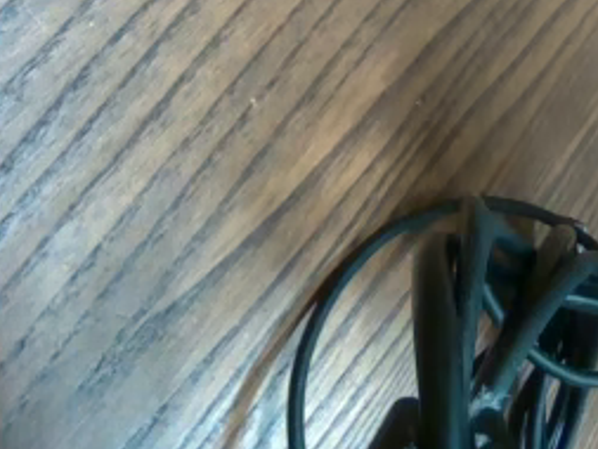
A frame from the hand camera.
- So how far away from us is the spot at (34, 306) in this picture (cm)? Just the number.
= 14.1
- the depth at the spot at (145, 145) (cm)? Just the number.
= 15.0
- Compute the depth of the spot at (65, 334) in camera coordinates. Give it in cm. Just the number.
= 14.5
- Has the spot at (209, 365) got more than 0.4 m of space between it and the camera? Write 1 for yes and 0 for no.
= 0
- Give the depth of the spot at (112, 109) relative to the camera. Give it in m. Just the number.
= 0.146
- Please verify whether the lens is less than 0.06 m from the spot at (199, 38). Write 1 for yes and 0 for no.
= 0
